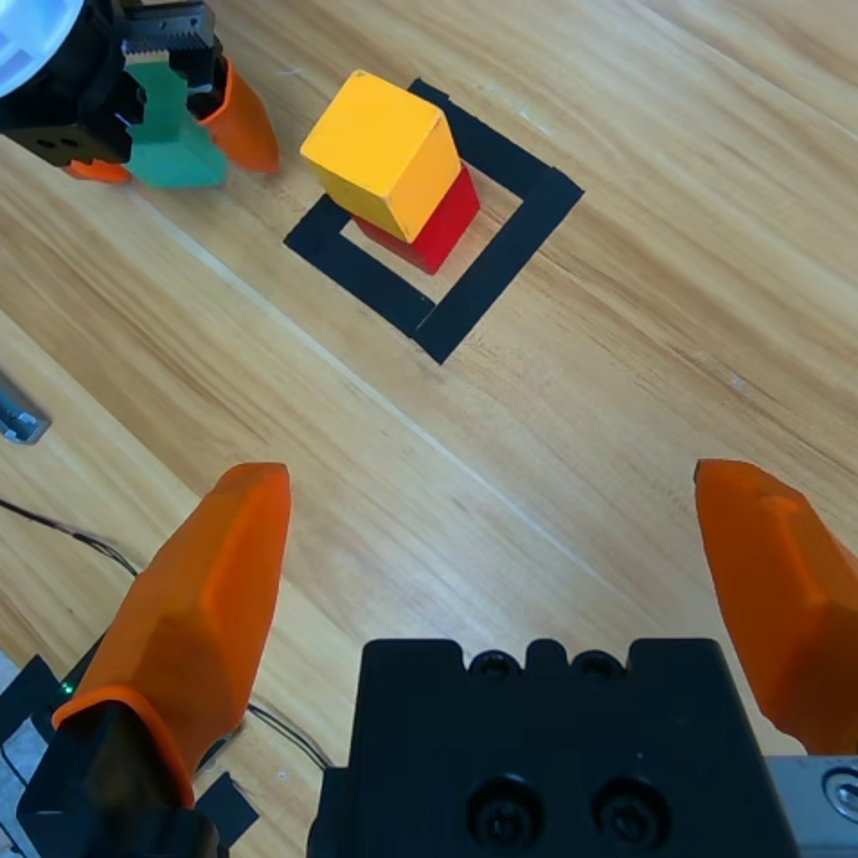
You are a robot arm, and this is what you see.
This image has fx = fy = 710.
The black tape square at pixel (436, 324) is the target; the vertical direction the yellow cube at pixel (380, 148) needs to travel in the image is down.
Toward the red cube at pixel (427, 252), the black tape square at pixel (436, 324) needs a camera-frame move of 0 centimetres to the left, 3 centimetres up and 2 centimetres back.
